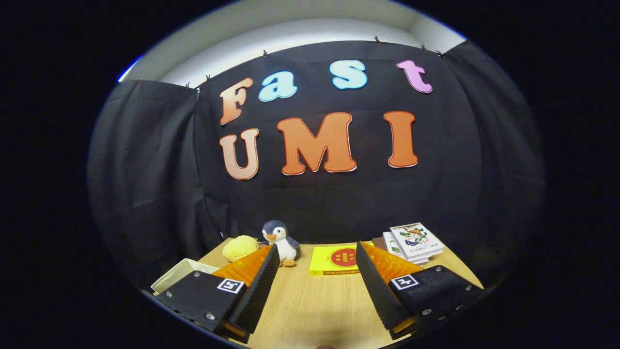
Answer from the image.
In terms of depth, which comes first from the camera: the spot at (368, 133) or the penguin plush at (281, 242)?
The penguin plush at (281, 242)
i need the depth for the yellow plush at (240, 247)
About 0.548 meters
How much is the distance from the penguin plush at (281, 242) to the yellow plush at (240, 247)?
About 0.179 meters
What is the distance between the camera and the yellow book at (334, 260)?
About 0.517 meters
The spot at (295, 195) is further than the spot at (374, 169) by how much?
About 0.132 meters
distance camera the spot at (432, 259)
About 0.407 meters
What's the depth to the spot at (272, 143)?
About 0.799 meters
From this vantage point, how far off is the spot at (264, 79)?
About 0.742 meters
